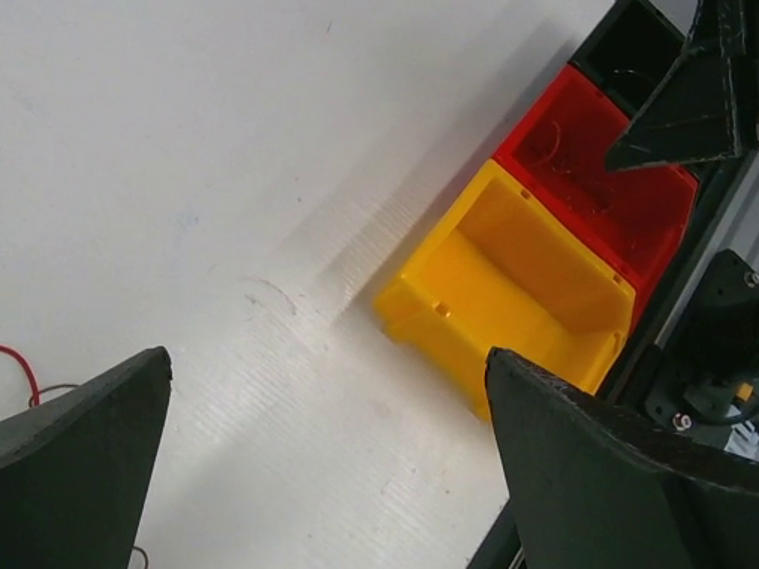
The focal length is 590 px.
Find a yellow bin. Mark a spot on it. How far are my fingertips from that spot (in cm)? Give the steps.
Where the fingertips would meet: pixel (326, 361), depth ≈ 14.9 cm
Yellow bin: pixel (500, 276), depth ≈ 46.9 cm
Ahead = object depth - fingertip depth = 46.9 - 14.9 = 32.0 cm
Right of the fingertips ≈ 13.6 cm
Down from the fingertips ≈ -3.1 cm
Total distance = sqrt(ahead^2 + right^2 + down^2) = sqrt(32.0^2 + 13.6^2 + (-3.1)^2) = 34.9 cm
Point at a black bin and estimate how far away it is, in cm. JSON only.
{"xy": [631, 51], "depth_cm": 50.3}
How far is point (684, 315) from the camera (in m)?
0.51
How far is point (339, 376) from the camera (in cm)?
41.0
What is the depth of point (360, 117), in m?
0.47
